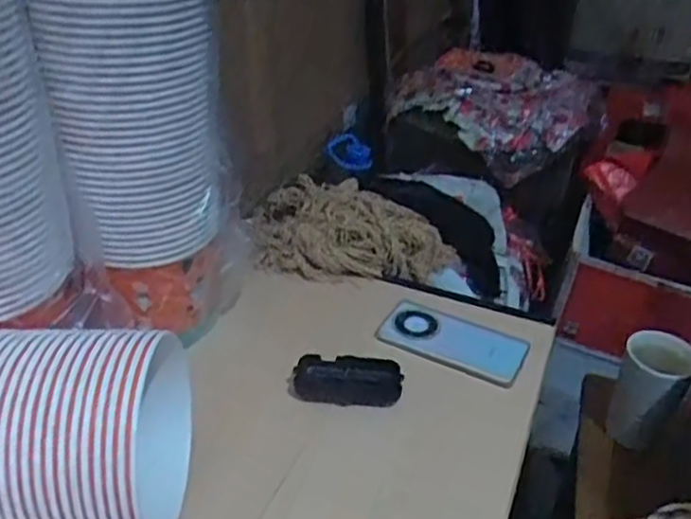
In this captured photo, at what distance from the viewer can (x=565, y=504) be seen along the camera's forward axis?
1.224 meters

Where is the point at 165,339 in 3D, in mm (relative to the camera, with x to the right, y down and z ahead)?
(-151, 67, 555)

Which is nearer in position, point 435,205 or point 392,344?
point 392,344

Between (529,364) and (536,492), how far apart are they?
1.856 feet

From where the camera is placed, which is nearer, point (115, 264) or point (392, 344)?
point (115, 264)

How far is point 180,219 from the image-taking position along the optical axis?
63.8 cm

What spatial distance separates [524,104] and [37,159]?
1271 mm

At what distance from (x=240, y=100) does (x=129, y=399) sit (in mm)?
959

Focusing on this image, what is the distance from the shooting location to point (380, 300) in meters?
0.858

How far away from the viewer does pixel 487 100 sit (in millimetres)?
1520

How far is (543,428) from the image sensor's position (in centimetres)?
136.7

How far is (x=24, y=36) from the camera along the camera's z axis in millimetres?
523

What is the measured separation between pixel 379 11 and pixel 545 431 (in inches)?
39.04

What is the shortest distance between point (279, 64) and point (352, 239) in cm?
71.3

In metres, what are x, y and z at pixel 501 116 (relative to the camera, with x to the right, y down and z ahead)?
(0.363, -0.335, 1.552)

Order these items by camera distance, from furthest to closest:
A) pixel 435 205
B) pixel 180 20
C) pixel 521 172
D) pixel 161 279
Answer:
1. pixel 521 172
2. pixel 435 205
3. pixel 161 279
4. pixel 180 20

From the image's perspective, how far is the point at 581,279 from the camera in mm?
1327

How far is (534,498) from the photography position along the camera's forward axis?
47.71 inches

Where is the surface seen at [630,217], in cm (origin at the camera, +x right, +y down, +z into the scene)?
(61.6, -9.1, 143.5)

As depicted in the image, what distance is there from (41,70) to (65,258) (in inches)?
6.42

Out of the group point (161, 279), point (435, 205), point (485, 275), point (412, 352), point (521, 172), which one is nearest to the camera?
point (161, 279)

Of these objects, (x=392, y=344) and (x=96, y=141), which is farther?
(x=392, y=344)

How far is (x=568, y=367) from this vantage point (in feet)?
4.529
